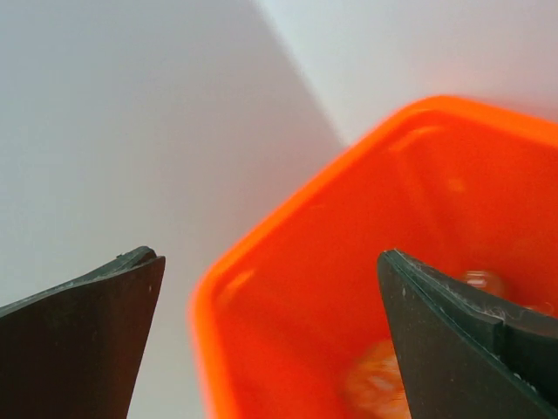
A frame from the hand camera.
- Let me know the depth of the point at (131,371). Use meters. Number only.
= 0.121
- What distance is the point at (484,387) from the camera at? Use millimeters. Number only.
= 76
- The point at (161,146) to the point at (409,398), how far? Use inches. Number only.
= 14.1
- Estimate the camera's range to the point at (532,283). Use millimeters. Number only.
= 368
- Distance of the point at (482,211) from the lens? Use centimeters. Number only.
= 36.7
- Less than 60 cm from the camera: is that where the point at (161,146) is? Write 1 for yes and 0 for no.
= 1
